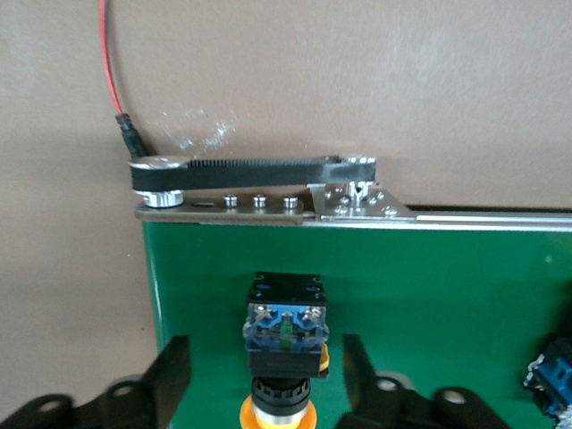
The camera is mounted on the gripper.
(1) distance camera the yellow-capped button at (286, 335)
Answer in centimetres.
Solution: roughly 14.7 cm
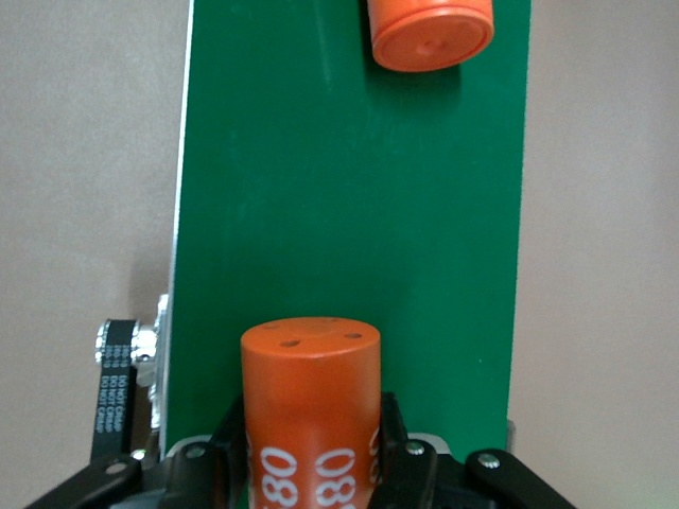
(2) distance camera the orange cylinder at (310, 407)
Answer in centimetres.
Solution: roughly 11.1 cm
